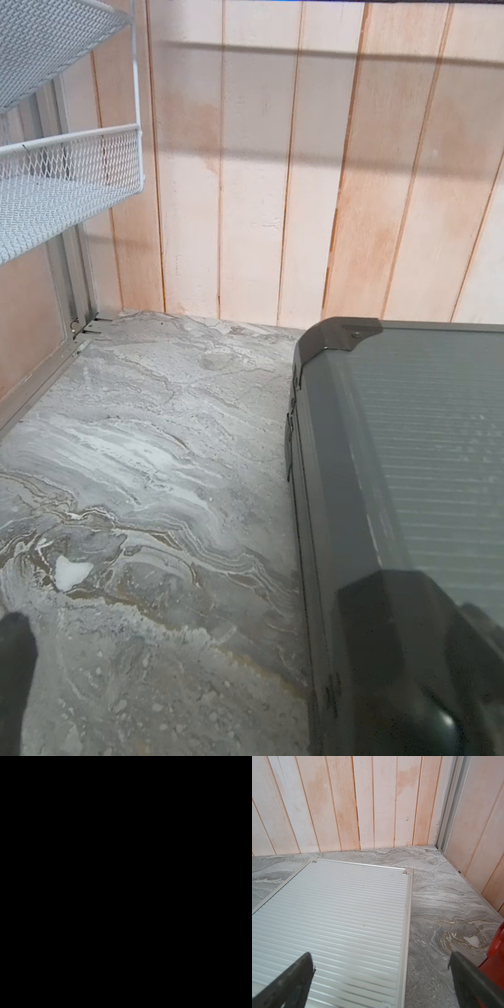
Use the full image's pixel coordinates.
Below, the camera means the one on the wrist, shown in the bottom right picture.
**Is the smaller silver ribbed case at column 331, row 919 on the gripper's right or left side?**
left

